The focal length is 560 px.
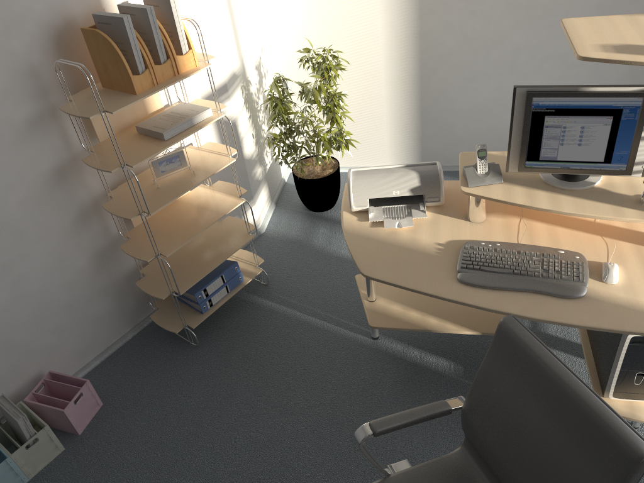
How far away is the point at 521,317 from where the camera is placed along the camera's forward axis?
1.98m

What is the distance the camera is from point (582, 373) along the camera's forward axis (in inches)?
103

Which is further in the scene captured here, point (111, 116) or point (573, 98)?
point (111, 116)

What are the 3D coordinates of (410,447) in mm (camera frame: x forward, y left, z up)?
(2426, -384, -896)

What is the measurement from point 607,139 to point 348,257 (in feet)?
5.65

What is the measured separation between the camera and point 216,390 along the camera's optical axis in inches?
110

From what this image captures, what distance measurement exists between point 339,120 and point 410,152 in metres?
0.82

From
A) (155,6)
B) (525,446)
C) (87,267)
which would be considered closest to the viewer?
(525,446)

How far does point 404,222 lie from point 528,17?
1.85 metres

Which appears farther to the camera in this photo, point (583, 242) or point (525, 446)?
point (583, 242)

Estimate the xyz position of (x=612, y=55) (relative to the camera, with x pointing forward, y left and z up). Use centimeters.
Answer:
(184, -96, 62)

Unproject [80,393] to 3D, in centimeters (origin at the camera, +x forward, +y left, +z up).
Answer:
(266, 115, -72)

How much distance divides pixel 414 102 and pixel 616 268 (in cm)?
218

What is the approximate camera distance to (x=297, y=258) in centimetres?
355

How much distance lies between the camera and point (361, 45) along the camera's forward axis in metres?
3.73

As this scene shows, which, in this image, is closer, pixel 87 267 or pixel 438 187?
pixel 438 187

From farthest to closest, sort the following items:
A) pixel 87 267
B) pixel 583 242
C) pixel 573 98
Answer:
1. pixel 87 267
2. pixel 583 242
3. pixel 573 98

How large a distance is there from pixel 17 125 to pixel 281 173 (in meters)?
2.17

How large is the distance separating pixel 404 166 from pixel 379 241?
1.37 ft

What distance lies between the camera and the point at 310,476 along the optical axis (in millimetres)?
2377

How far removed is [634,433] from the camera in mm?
1246

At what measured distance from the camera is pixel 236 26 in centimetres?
333

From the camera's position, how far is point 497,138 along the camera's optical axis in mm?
3959
